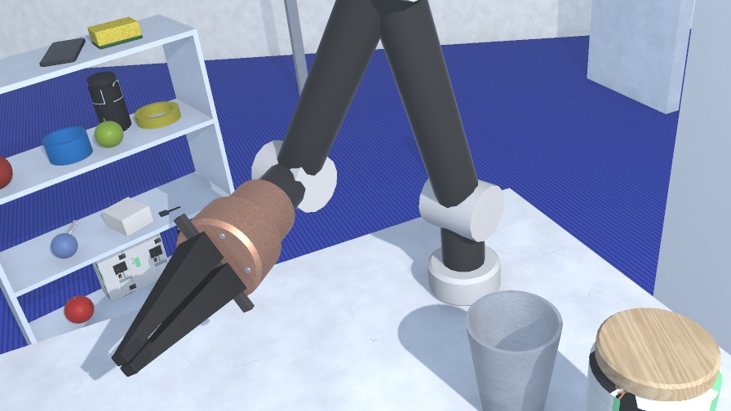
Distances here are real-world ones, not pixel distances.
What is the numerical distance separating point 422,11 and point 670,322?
28.7 centimetres

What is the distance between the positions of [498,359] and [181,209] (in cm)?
127.6

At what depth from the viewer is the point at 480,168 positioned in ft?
8.439

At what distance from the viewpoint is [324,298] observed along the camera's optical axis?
0.759 metres

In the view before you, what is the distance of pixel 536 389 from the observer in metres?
0.553

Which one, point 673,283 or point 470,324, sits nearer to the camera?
point 470,324

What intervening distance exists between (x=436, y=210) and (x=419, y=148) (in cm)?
8.1

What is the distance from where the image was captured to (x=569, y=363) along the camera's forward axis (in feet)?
2.098

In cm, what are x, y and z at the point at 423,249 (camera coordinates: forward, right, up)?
(81.8, 6.9, -5.2)

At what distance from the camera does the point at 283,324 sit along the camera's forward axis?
727 millimetres

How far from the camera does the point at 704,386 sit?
1.407ft

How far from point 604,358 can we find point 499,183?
204.5 cm

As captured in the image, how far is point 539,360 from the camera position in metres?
0.531

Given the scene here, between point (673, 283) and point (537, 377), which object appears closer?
point (537, 377)

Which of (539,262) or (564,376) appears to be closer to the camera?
(564,376)

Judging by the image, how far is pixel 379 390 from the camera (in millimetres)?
635

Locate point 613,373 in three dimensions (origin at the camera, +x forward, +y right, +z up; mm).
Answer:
(445, 159, -108)

